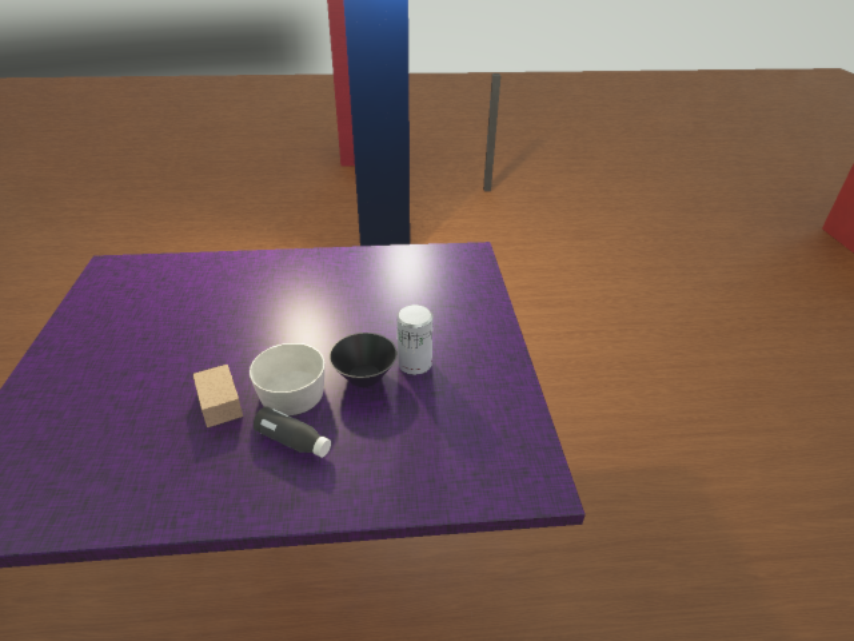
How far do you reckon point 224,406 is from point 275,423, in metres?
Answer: 0.105
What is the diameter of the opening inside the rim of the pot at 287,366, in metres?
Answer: 0.126
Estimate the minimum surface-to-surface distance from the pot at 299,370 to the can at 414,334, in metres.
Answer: 0.140
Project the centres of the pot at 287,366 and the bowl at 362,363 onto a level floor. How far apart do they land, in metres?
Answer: 0.137
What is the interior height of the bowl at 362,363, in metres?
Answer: 0.053
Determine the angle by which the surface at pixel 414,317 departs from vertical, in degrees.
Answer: 89
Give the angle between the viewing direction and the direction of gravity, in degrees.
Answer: 52
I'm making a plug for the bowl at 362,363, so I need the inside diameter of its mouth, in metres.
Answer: 0.120
